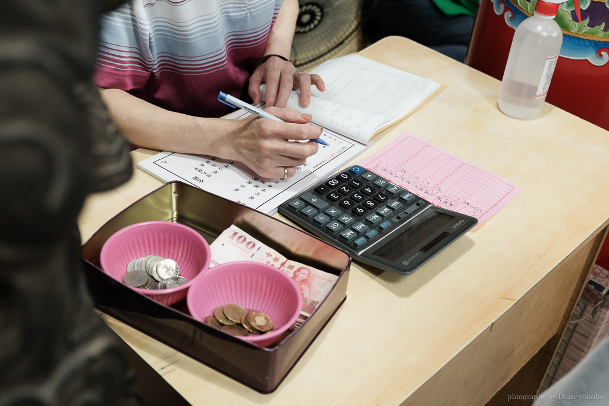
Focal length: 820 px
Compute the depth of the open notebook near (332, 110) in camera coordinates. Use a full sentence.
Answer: From where the picture was taken, the open notebook near (332, 110) is about 1031 millimetres away.
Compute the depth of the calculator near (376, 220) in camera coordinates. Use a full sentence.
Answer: From where the picture was taken, the calculator near (376, 220) is about 845 millimetres away.
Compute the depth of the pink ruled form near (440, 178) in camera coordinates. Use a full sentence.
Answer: From where the picture was taken, the pink ruled form near (440, 178) is about 952 millimetres away.
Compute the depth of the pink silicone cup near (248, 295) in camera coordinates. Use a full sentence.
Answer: From where the picture was taken, the pink silicone cup near (248, 295) is about 771 millimetres away.
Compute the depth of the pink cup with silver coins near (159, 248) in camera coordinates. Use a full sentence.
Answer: From where the picture was taken, the pink cup with silver coins near (159, 248) is about 805 millimetres away.
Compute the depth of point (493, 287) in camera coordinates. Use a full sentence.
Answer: From where the picture was taken, point (493, 287) is about 817 millimetres away.
